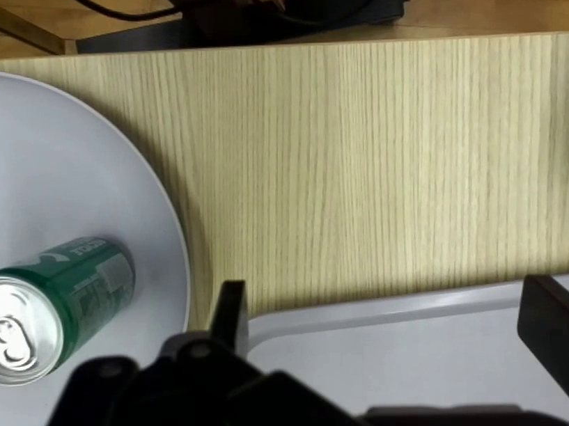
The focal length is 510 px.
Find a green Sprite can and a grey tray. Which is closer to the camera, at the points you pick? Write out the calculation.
Green Sprite can: at (35, 309), depth ≈ 23.6 cm
Grey tray: at (425, 349), depth ≈ 32.9 cm
Comparison: 23.6 < 32.9
Closer: green Sprite can
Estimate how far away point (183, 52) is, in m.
0.316
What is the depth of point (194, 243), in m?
0.334
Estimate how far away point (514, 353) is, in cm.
32.4
